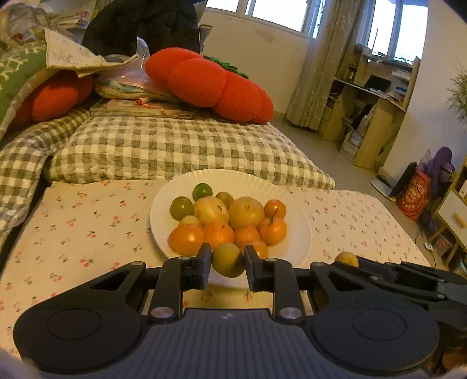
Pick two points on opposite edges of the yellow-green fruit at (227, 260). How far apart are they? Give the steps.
Physical span ~ 2.3 cm
Opposite edges: (226, 243), (229, 277)
Apparent span = sqrt((229 - 226)**2 + (277 - 243)**2) = 34 px
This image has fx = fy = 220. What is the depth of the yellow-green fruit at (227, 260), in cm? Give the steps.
Distance = focal length * physical span / apparent span = 220 * 2.3 / 34 = 14.9 cm
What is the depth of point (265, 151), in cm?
42.7
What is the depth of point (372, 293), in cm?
6.0
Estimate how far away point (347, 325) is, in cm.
4.8
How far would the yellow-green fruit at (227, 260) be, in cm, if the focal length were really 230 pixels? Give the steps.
Distance = focal length * physical span / apparent span = 230 * 2.3 / 34 = 15.6 cm
